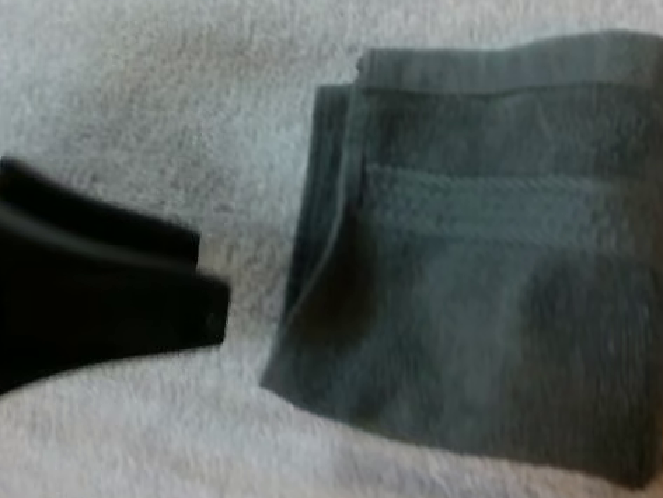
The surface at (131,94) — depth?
17.2 inches

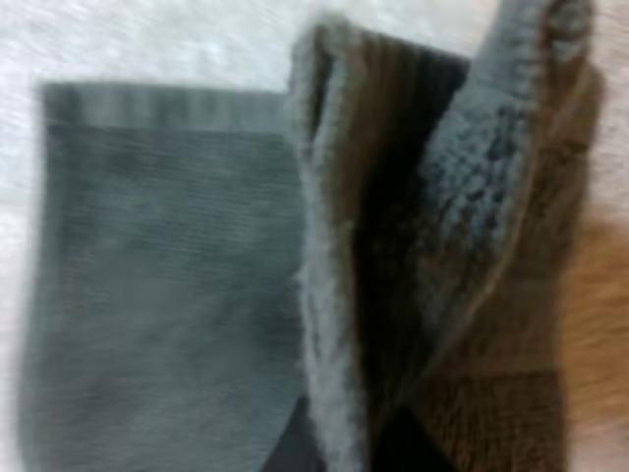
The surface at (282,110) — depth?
6.5 inches

